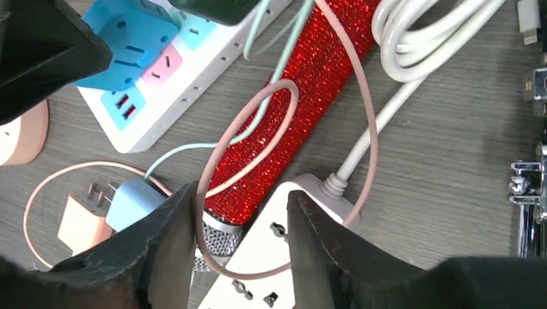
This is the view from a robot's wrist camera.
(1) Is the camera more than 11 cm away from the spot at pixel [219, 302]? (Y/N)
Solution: Y
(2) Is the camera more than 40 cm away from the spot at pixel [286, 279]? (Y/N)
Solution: N
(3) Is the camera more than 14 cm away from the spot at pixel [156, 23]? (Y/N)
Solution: Y
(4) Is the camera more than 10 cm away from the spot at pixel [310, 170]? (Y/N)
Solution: Y
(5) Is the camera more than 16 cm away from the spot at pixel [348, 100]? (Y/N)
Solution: Y
